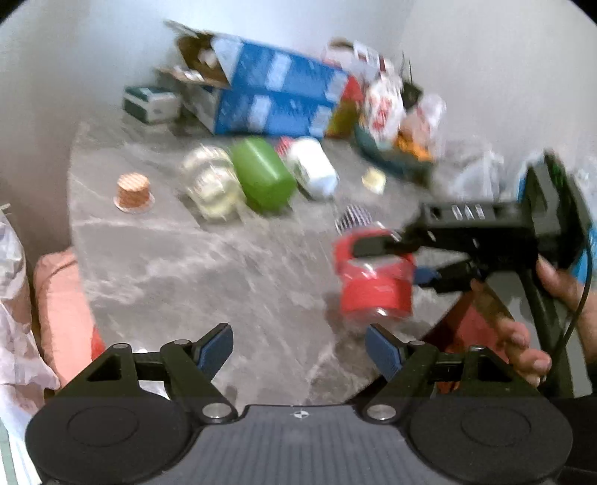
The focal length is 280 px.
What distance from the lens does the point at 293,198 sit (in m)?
0.388

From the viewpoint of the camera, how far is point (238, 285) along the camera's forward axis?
248 mm

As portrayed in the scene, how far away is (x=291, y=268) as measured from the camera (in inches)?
11.27

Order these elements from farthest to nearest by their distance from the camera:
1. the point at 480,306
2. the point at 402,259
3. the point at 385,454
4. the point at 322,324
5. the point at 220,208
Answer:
the point at 480,306 > the point at 220,208 > the point at 322,324 > the point at 402,259 > the point at 385,454

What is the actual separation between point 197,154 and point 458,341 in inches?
28.30

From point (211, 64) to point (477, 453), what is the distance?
2.200 ft

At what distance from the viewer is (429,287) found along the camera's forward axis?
24.1 centimetres

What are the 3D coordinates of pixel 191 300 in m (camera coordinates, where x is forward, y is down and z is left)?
(0.219, 0.029, 0.089)

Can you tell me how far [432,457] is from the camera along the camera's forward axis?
40 millimetres

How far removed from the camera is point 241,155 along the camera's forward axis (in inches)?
12.77

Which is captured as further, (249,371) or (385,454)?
(249,371)

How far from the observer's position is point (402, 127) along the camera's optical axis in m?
0.646

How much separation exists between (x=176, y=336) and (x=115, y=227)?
0.146 meters

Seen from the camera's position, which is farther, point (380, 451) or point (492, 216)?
point (492, 216)

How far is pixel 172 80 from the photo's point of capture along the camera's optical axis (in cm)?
52.6

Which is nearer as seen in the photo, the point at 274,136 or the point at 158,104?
the point at 158,104

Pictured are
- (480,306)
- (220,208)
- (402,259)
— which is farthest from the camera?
(480,306)

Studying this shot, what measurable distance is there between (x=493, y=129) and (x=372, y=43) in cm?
55.0

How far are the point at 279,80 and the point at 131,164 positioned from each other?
1.082 ft

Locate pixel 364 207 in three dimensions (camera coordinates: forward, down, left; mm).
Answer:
(442, -94, -108)

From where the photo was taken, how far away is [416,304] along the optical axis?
309 millimetres

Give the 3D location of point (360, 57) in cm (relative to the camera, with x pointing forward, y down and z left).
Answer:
(68.2, -65.3, -19.7)

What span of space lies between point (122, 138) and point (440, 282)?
0.525 metres
